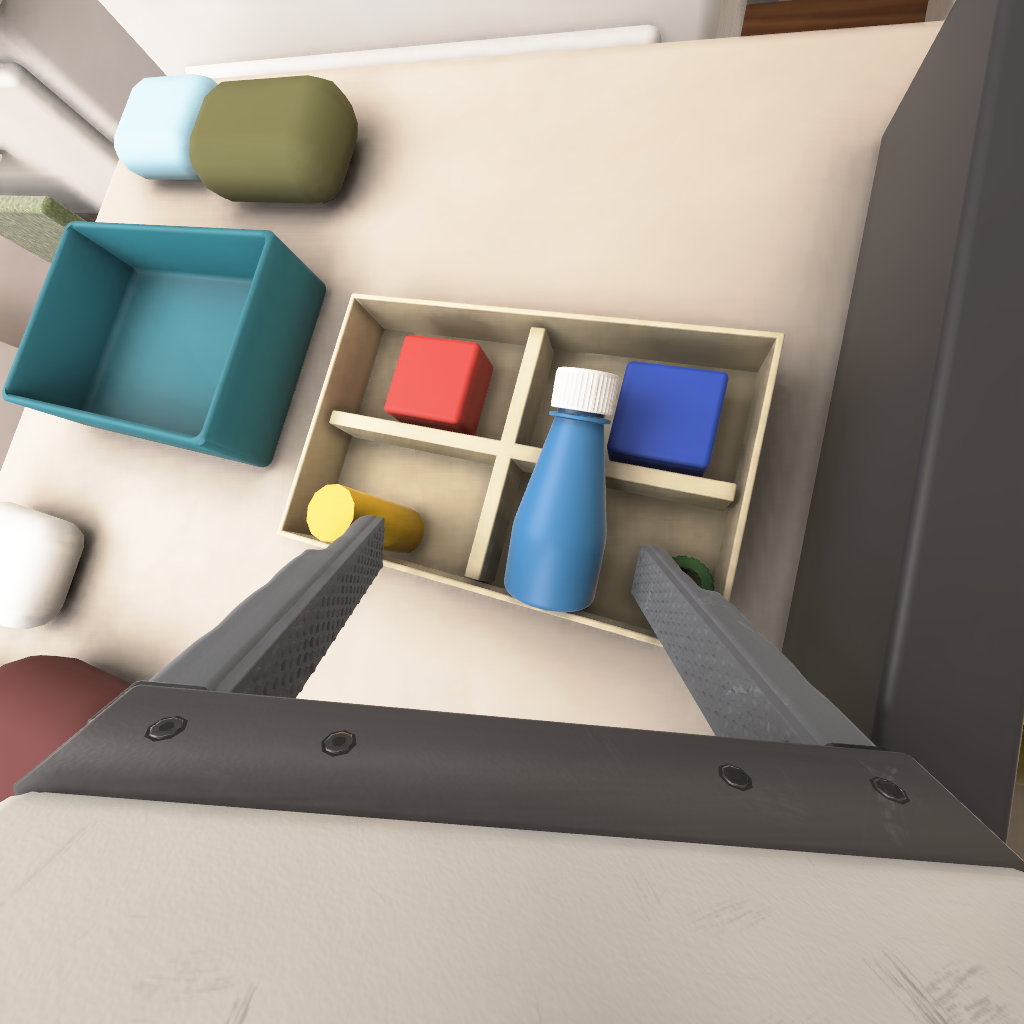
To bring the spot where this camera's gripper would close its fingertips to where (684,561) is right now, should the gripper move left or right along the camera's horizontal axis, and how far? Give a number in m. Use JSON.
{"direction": "right", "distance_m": 0.080}

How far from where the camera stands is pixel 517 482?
241 mm

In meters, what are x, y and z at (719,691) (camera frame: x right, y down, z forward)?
(0.057, 0.049, 0.126)

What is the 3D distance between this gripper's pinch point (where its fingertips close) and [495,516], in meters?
0.023

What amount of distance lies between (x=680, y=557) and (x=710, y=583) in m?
0.017

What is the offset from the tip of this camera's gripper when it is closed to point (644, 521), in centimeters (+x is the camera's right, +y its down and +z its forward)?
(6.6, -1.5, 1.8)

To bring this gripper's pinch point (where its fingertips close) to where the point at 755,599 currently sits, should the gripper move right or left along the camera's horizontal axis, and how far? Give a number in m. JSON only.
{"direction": "right", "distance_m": 0.112}

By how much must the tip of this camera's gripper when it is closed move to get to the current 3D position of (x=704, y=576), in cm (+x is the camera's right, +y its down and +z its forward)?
(8.8, 0.9, 0.0)

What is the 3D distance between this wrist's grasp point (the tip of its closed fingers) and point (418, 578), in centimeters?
7.2

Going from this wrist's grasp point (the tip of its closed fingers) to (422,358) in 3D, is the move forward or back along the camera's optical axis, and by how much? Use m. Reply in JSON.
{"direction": "forward", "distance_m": 0.034}

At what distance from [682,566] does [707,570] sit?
0.011 metres

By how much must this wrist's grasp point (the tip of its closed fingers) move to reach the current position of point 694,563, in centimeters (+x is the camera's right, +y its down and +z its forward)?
(8.4, 0.4, 0.2)

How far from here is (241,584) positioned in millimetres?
285

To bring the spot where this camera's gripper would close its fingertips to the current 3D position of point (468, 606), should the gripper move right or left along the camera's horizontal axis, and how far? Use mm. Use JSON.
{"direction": "left", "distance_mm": 23}

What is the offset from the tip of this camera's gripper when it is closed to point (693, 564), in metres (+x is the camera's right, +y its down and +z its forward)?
(0.083, 0.004, 0.002)

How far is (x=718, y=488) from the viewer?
19.6cm

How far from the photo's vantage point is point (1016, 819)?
175 millimetres

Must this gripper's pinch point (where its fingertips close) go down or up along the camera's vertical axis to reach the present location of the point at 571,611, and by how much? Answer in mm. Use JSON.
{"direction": "down", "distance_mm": 23}

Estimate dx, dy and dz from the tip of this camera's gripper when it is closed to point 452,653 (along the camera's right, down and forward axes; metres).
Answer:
(-0.031, 0.055, 0.036)
